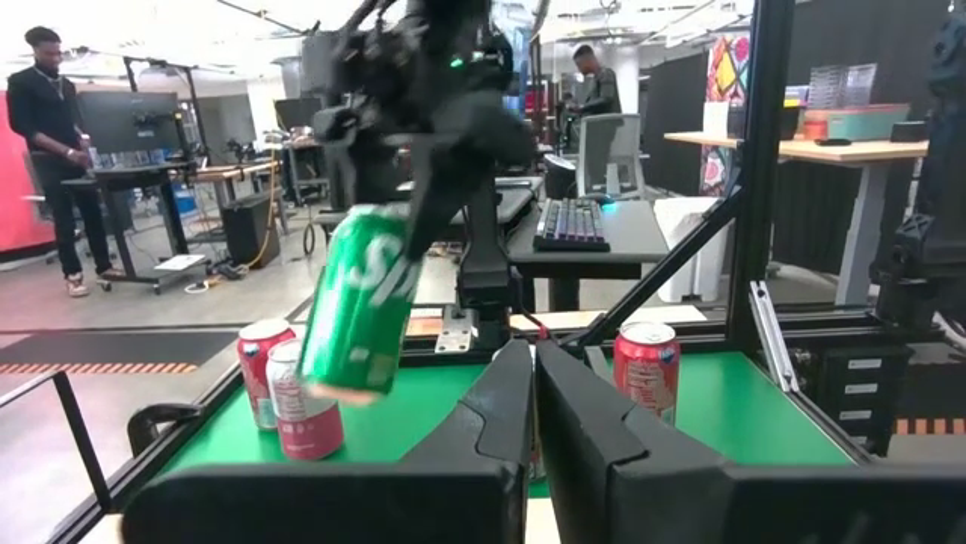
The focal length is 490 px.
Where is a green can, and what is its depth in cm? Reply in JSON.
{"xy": [370, 277], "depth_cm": 30.5}
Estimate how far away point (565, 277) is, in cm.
100.6
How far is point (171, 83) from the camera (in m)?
4.571
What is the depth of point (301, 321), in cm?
309.1
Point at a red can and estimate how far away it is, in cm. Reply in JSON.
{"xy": [645, 346], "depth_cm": 48.0}
